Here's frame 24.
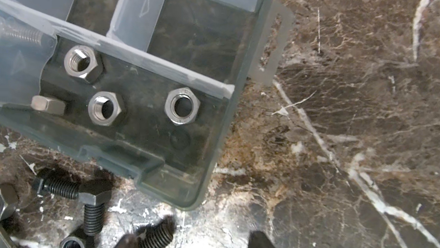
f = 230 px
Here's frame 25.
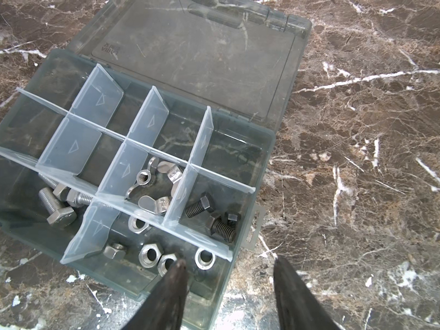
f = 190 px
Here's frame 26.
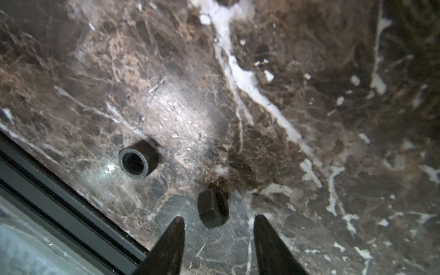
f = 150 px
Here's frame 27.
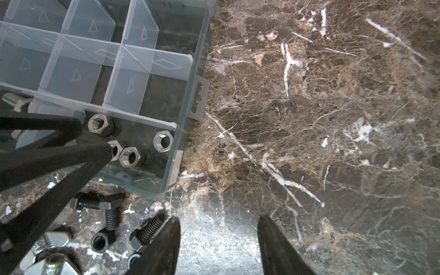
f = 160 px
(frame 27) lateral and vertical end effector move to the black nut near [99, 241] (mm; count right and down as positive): [-140, 99]
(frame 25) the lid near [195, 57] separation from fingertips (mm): 286
